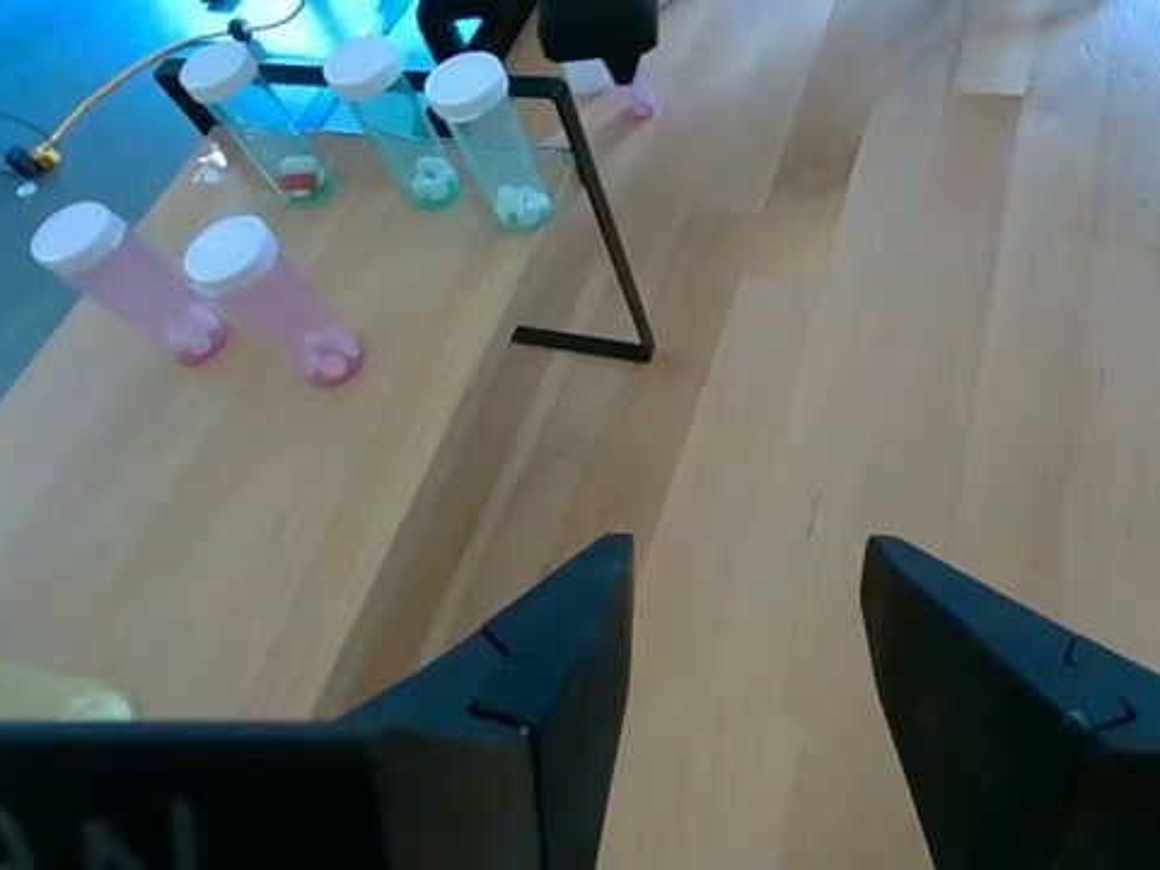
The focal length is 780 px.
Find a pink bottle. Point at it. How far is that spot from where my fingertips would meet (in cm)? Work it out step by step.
Where the fingertips would meet: at (751, 579), depth ≈ 11.0 cm
Pink bottle: at (88, 250), depth ≈ 25.3 cm
Ahead = object depth − fingertip depth = 25.3 − 11.0 = 14.3 cm
Right of the fingertips ≈ -20.3 cm
Down from the fingertips ≈ -8.2 cm
Distance = √(ahead² + right² + down²) = √(14.3² + (-20.3)² + (-8.2)²) = 26.1 cm
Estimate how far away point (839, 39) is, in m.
0.558
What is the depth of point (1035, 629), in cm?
7.6
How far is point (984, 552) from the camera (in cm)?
36.3
